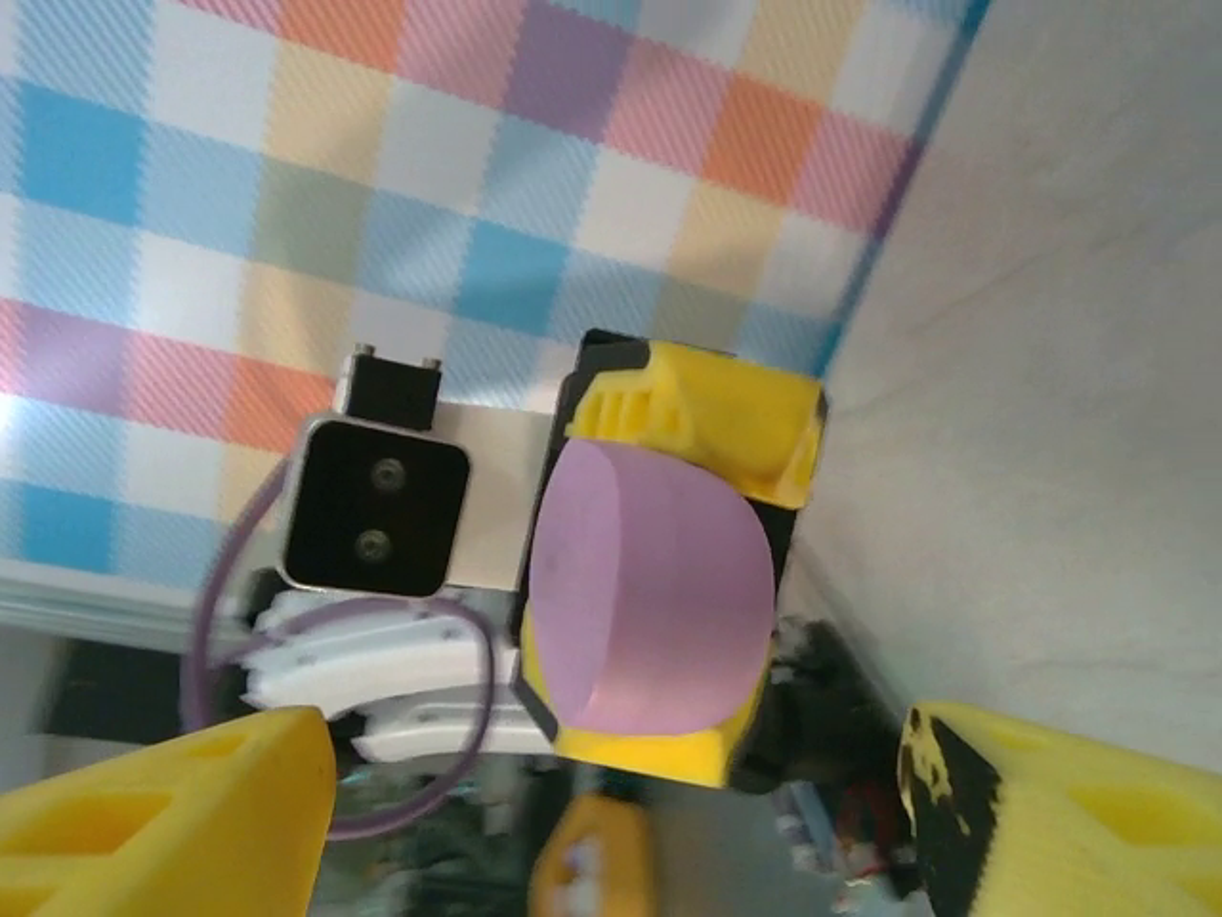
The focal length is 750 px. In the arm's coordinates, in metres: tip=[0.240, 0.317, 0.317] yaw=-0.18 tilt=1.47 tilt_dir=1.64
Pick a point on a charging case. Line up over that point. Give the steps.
Charging case: pixel (650, 593)
Where the gripper would land: (614, 744)
Error right in the image ≈ 0.014 m
Error up in the image ≈ 0.013 m
Image right, in the arm's axes = (cos(yaw), sin(yaw)) = (cos(-0.18), sin(-0.18)) = (0.984, -0.179)
Image up, in the arm's axes = (-sin(yaw), cos(yaw)) = (0.179, 0.984)
Move = error right × image right + error up × image up = 0.014 × (0.984, -0.179) + 0.013 × (0.179, 0.984) = (0.016, 0.010) m
New position = tip + move = (0.240, 0.317) + (0.016, 0.010) = (0.256, 0.327) m
Distance to move = √(0.016² + 0.010²) = 0.019 m
Already lined up (within 0.02 m)? 0.019 < 0.02, so yes
